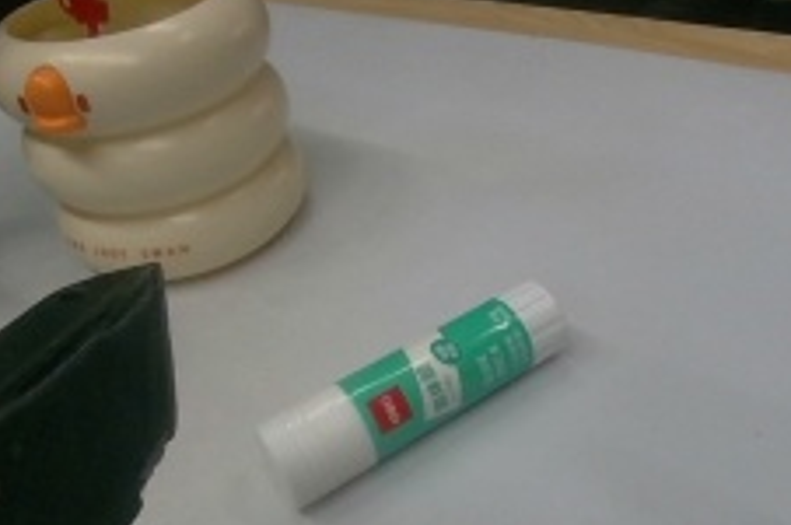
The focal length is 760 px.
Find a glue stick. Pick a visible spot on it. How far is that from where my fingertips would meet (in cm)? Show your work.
Where the fingertips would meet: at (510, 299), depth ≈ 11.2 cm
Glue stick: at (418, 386), depth ≈ 21.4 cm
Forward = object depth − fingertip depth = 21.4 − 11.2 = 10.2 cm
Right of the fingertips ≈ -1.8 cm
Down from the fingertips ≈ 3.1 cm
Distance = √(forward² + right² + down²) = √(10.2² + (-1.8)² + 3.1²) = 10.8 cm
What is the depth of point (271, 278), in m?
0.299
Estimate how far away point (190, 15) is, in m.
0.256
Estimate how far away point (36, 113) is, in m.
0.247
